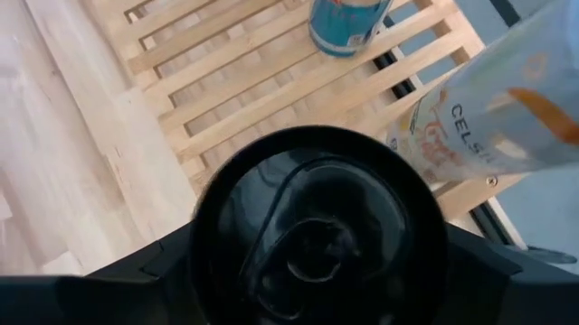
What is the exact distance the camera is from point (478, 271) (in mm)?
66

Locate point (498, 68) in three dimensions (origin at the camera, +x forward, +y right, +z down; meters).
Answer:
(0.107, 0.078, -0.036)

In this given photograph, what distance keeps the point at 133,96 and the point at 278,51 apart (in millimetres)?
267

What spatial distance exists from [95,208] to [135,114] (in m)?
0.137

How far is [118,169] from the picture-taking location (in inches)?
15.42

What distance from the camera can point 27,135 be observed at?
399 millimetres

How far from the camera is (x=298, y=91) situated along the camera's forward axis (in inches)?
9.01

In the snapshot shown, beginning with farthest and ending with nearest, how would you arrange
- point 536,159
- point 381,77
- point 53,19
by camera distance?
point 53,19 → point 381,77 → point 536,159

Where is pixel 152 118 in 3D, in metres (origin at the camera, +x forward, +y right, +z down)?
(0.400, -0.184, -0.063)

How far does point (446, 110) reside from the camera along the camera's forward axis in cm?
13.8

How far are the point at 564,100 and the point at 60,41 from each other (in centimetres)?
54.5

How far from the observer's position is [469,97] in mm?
122

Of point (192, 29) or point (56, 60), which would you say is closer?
point (192, 29)

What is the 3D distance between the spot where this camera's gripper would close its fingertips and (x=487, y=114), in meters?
0.077

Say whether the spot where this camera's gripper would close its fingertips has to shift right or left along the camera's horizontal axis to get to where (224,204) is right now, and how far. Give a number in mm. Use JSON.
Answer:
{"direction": "left", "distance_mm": 28}

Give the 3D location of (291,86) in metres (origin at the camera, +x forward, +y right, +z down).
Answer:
(0.230, 0.004, -0.062)

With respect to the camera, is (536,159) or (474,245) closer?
(474,245)

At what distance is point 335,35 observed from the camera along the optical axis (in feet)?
0.662

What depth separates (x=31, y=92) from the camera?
40.6 centimetres

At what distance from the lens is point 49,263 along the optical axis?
14.85 inches

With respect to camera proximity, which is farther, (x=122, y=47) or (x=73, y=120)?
(x=73, y=120)

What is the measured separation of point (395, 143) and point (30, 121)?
0.476m

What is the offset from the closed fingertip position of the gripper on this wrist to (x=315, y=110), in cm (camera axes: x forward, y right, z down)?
(11.8, 1.1, -6.1)

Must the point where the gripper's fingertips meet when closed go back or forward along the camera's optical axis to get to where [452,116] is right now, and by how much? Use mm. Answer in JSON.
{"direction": "forward", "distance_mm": 24}

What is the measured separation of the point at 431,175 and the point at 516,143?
6.5cm

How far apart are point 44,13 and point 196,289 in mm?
536

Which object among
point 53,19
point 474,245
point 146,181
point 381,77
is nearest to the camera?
point 474,245
